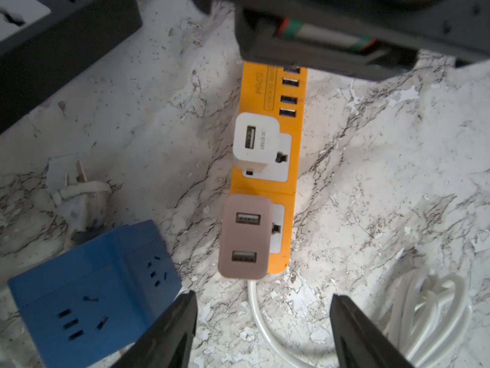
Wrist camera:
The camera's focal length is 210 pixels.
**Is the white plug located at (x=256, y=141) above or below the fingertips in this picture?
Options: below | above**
above

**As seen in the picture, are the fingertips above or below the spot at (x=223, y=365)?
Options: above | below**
above

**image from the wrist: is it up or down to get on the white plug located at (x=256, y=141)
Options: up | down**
up

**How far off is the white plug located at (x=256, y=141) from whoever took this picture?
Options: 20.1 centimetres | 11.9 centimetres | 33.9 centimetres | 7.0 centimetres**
11.9 centimetres

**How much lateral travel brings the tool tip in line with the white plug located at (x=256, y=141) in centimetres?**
Left: 0.3 centimetres

